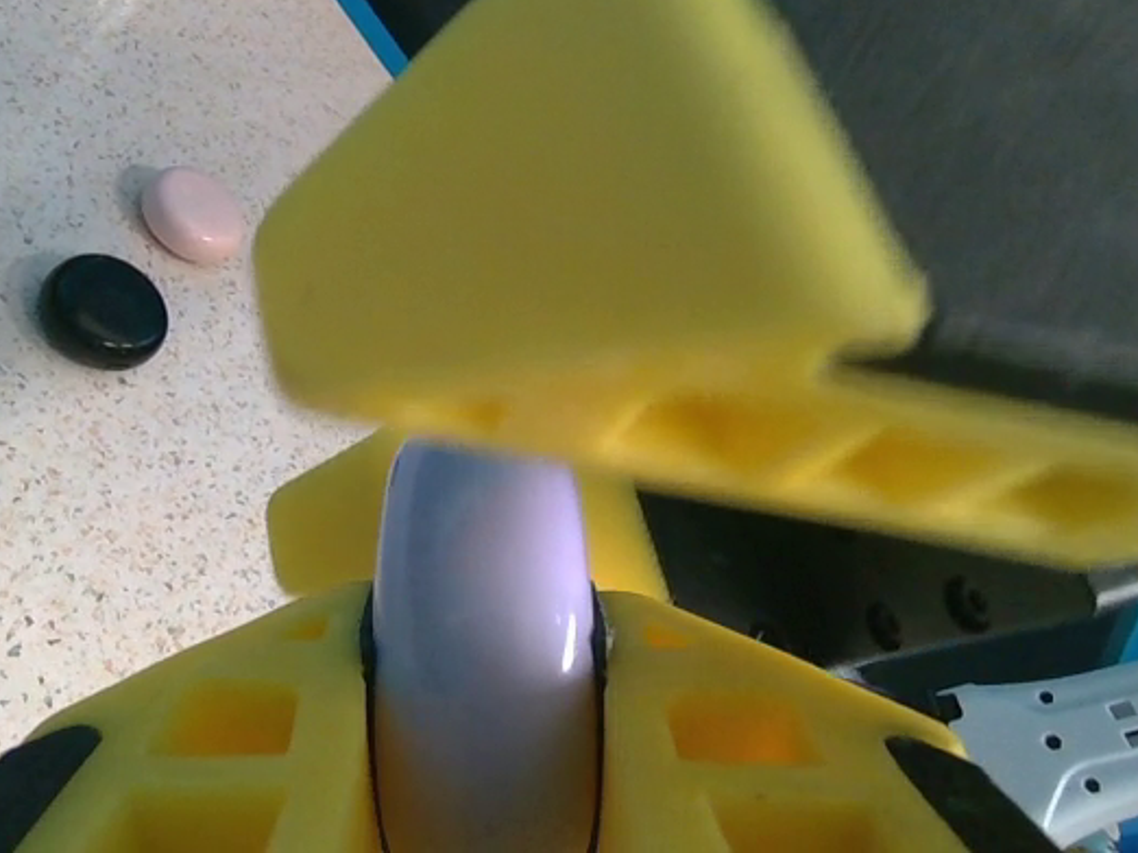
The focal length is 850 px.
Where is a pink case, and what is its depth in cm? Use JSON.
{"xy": [195, 217], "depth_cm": 38.6}
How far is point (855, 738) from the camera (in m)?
0.065
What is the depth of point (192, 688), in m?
0.071
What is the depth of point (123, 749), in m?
0.064
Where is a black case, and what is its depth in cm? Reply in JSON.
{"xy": [103, 310], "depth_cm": 32.1}
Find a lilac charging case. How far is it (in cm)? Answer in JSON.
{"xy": [485, 570], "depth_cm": 7.2}
